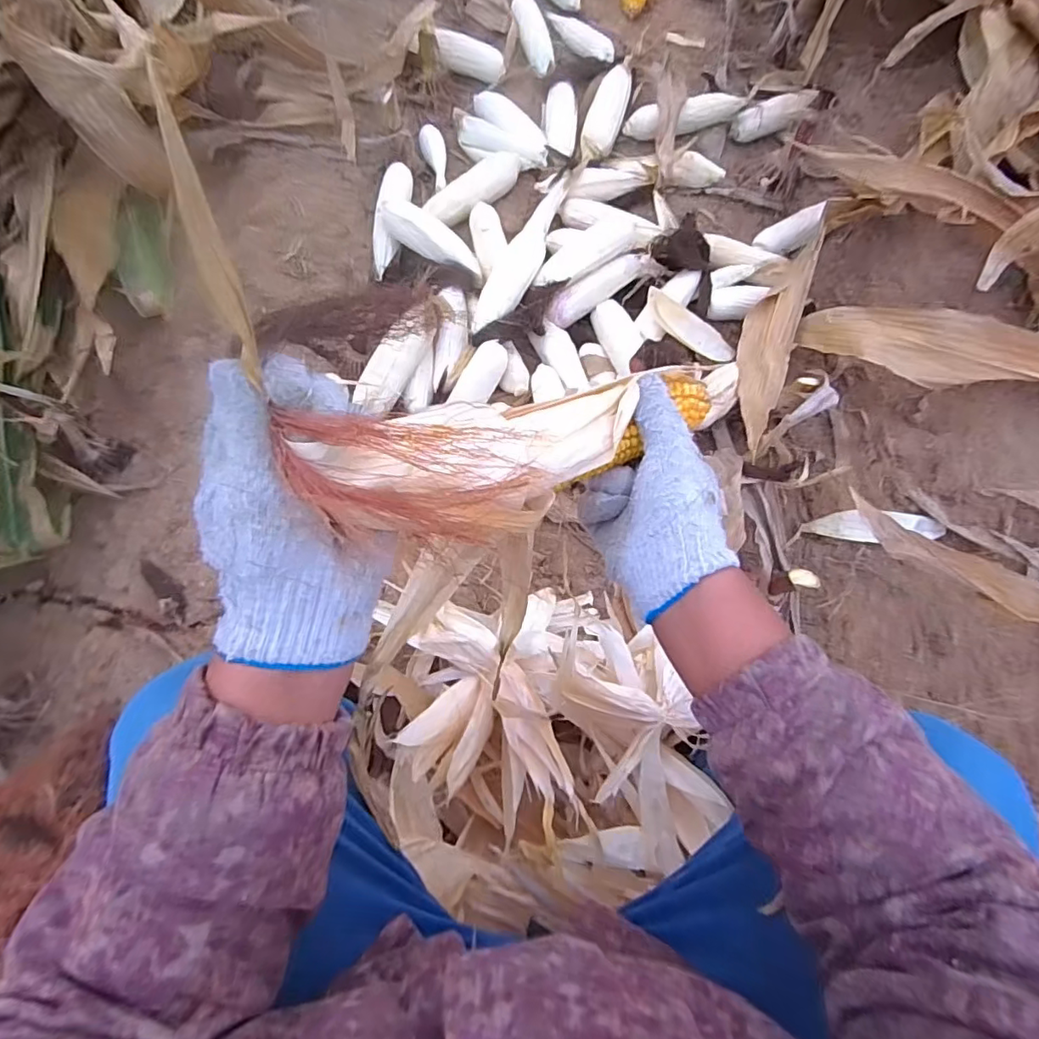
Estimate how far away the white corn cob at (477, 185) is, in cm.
94.3
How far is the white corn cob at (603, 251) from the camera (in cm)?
87.6
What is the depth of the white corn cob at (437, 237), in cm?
89.3
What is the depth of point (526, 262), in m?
0.853
